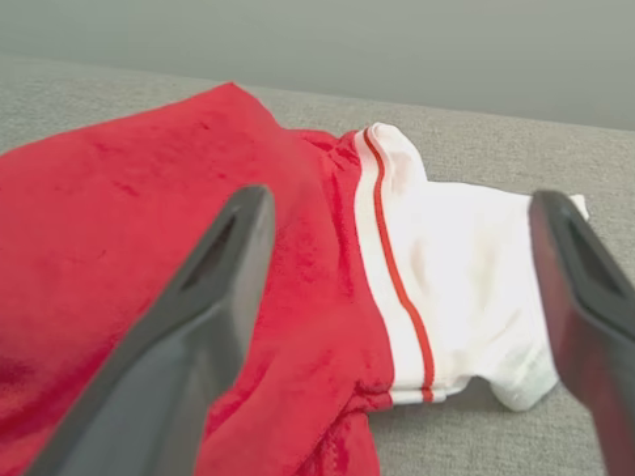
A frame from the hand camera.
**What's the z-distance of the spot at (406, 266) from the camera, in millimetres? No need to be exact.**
253 mm

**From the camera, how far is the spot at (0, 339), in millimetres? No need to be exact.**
164 mm

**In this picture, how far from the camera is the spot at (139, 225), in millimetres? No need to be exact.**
200 mm

